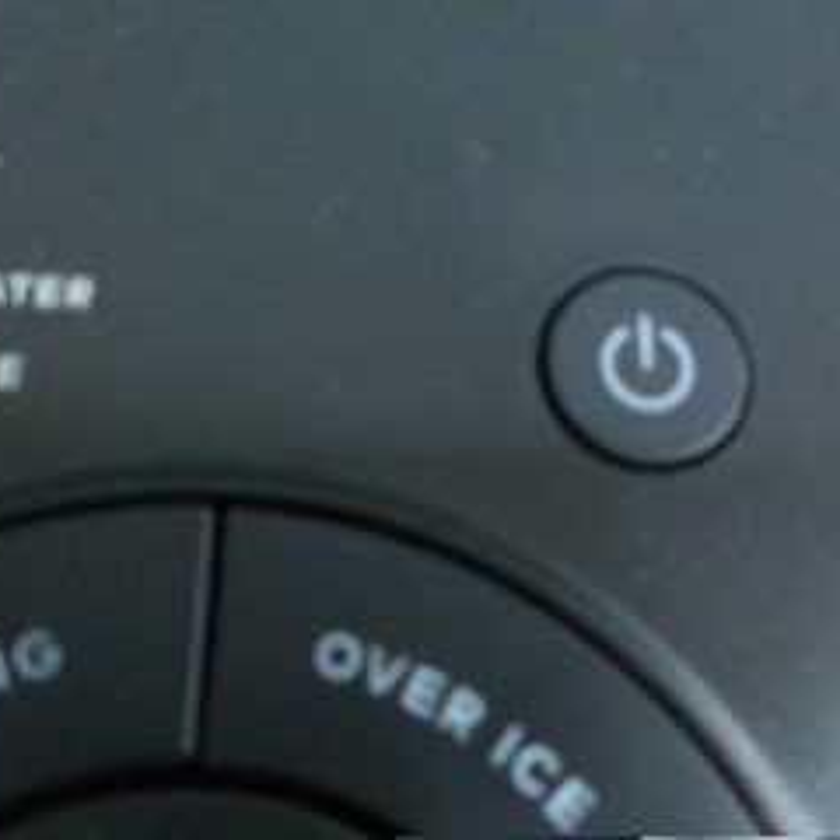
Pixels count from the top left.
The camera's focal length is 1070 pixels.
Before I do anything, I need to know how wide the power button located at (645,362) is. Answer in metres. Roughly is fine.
around 0.01 metres
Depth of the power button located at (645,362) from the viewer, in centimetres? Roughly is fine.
around 6 centimetres
